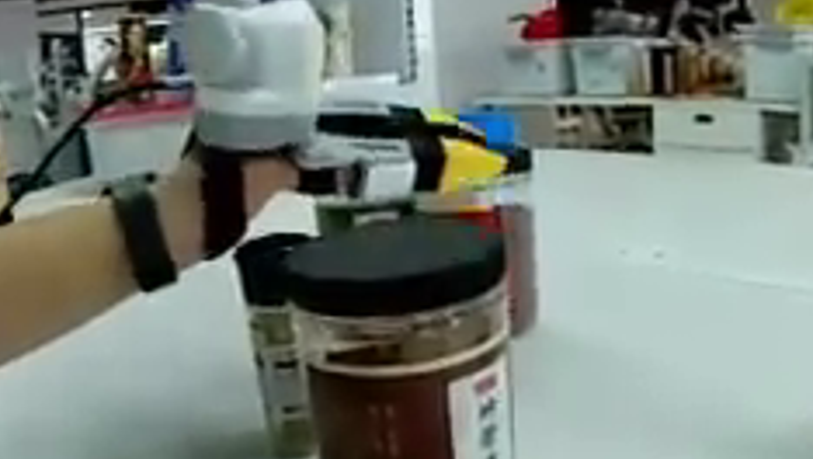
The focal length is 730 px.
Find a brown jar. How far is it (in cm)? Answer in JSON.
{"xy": [401, 300], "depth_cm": 24.1}
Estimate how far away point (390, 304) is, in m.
0.24
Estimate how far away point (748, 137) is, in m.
2.39
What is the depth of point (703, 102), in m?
2.43
